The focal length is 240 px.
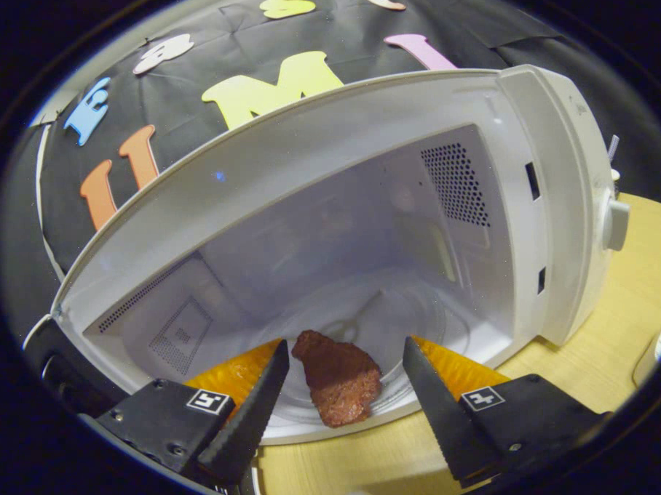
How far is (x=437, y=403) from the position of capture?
0.229 feet

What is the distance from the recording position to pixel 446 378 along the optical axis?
7.9cm

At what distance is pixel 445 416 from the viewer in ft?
0.191

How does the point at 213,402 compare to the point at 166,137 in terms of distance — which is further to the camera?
the point at 166,137

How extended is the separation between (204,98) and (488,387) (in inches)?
29.25

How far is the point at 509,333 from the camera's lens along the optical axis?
0.482 ft

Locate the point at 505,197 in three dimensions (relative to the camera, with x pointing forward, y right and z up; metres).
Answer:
(0.097, 0.094, 0.032)

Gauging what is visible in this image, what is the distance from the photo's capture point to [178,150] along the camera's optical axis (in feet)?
1.431

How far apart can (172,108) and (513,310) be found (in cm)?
79.1

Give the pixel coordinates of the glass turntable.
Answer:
[406,326]

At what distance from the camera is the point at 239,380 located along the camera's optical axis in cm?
8.6

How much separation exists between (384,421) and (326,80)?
29.82 inches

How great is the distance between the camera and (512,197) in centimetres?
9.7

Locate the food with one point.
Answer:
[337, 378]

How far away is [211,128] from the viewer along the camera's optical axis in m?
0.448

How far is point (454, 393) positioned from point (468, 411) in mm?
17

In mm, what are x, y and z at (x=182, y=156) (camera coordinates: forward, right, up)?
(441, -358, 251)

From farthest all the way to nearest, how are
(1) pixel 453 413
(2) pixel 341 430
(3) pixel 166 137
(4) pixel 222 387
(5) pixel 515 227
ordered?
(3) pixel 166 137 → (2) pixel 341 430 → (5) pixel 515 227 → (4) pixel 222 387 → (1) pixel 453 413
